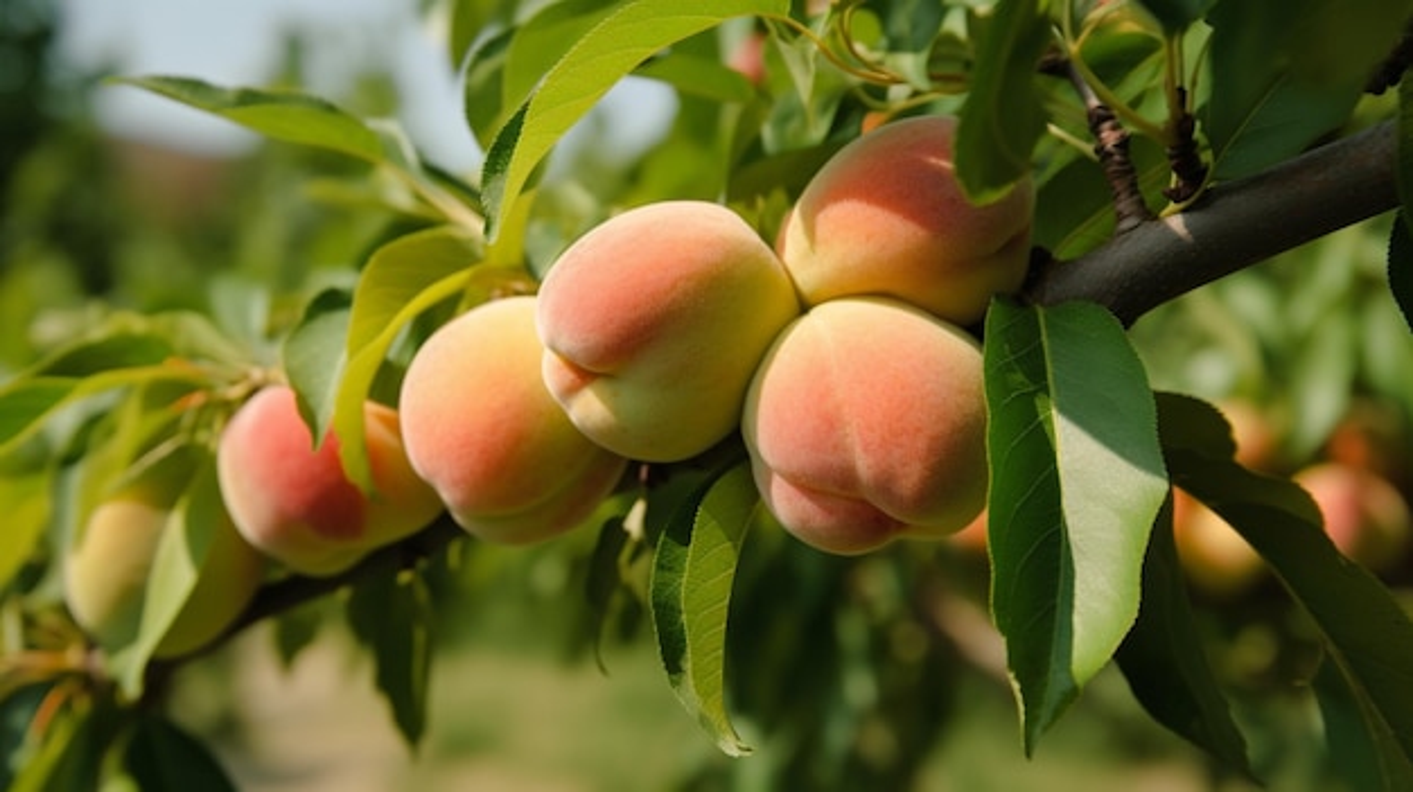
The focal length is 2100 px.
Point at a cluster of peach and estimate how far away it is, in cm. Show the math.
Location: (635, 389)
Endpoints: (73, 565), (1021, 274)
Apparent span = sqrt((1021 - 73)**2 + (565 - 274)**2) = 992 px
Actual span ~ 27.2 cm
Depth = focal length * actual span / apparent span = 2100 * 27.2 / 992 = 57.6 cm
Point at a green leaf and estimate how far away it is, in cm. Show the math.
Location: (1066, 495)
Endpoints: (1030, 748), (1071, 305)
Apparent span = sqrt((1071 - 1030)**2 + (748 - 305)**2) = 445 px
Actual span ~ 10.8 cm
Depth = focal length * actual span / apparent span = 2100 * 10.8 / 445 = 51.0 cm
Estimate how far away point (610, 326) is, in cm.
56.9
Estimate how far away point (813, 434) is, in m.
0.554
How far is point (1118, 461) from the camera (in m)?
0.509
